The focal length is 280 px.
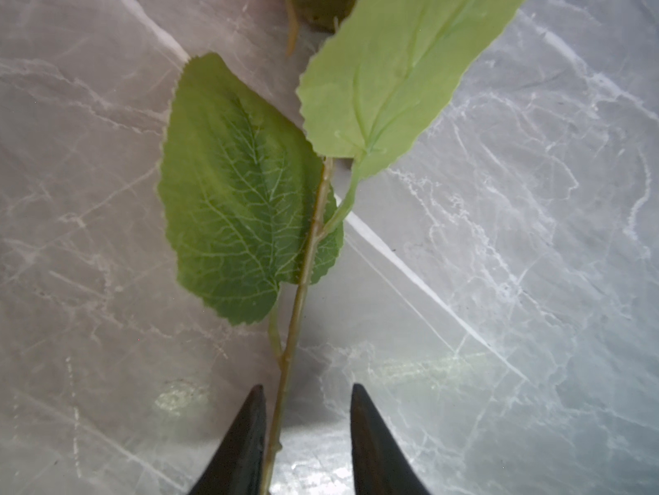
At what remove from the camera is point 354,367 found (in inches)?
4.53

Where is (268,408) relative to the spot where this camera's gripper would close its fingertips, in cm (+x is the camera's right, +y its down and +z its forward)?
(-1.6, 1.0, 1.4)

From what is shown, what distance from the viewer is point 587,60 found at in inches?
5.60

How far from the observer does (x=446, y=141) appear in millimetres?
127

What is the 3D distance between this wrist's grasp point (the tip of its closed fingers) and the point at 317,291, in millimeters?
38

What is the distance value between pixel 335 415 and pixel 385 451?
0.050 metres

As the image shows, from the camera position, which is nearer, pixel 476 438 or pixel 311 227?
pixel 311 227

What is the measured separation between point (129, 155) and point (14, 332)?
7.4cm

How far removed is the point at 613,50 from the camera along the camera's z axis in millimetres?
145

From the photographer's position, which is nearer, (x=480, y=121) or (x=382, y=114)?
(x=382, y=114)

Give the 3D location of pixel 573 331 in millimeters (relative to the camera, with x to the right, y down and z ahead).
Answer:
(108, 35, 133)

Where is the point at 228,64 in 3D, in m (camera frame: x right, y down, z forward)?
(-0.042, -0.071, 0.111)

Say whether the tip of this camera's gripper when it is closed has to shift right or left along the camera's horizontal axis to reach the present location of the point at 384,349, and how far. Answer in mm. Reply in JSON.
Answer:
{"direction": "right", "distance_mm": 31}

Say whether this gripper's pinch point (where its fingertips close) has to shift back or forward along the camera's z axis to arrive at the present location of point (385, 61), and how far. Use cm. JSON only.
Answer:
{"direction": "back", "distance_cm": 1.8}

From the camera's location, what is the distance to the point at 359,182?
0.119 m

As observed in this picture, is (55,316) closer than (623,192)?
Yes

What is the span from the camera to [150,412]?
3.96 inches

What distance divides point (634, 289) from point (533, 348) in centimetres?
5.8

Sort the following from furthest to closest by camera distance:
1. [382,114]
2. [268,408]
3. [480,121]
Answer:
1. [480,121]
2. [268,408]
3. [382,114]

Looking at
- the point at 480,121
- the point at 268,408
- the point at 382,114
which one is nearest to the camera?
the point at 382,114

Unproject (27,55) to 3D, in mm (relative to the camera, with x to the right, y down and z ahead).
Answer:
(-119, -71, 98)

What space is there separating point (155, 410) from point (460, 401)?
0.123m

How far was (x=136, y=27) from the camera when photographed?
0.346ft

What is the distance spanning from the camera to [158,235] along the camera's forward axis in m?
0.103

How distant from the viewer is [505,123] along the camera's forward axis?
0.133m

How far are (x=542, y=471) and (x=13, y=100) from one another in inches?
10.15

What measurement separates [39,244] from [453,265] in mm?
166
